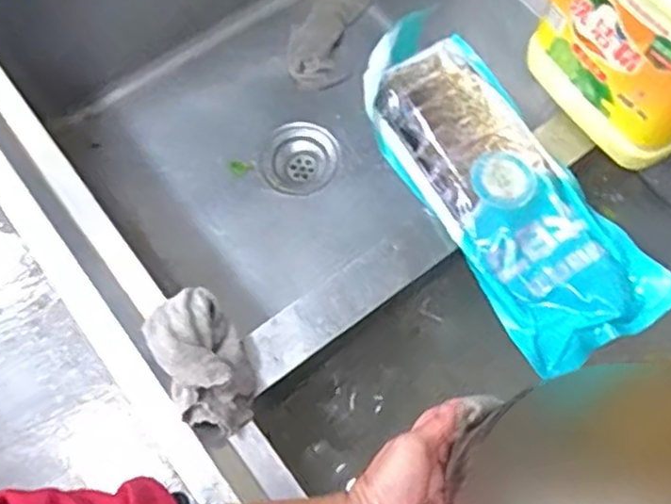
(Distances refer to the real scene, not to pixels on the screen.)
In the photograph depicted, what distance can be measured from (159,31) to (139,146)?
0.169 meters

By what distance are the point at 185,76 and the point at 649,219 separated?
2.250ft

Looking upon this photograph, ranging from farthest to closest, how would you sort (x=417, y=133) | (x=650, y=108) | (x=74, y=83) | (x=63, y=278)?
(x=63, y=278)
(x=74, y=83)
(x=417, y=133)
(x=650, y=108)

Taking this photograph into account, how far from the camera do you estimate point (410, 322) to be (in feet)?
2.341

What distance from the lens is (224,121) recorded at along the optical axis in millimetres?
1026

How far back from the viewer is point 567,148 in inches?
27.84

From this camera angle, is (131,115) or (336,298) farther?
(131,115)

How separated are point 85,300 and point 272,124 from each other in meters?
0.723

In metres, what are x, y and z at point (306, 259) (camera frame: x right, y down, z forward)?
(-0.040, 0.011, 0.957)

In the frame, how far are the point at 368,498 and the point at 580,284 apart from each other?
300 millimetres

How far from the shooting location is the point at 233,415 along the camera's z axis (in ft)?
1.979

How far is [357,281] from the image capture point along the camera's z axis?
2.173ft

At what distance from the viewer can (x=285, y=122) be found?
1.029 m

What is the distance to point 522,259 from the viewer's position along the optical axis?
0.639 metres

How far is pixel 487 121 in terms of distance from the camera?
2.248 feet

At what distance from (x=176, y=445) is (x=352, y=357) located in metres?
0.927

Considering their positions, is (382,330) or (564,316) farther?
(382,330)

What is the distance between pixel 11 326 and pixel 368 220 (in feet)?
3.081

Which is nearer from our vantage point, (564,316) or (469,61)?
(564,316)

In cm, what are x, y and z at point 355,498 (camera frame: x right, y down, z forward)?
(1.4, 16.7, 45.3)

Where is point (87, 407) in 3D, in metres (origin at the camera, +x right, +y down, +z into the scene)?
(-0.524, 0.329, 1.448)

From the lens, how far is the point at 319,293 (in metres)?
0.658

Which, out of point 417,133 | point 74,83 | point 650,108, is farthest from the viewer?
point 74,83
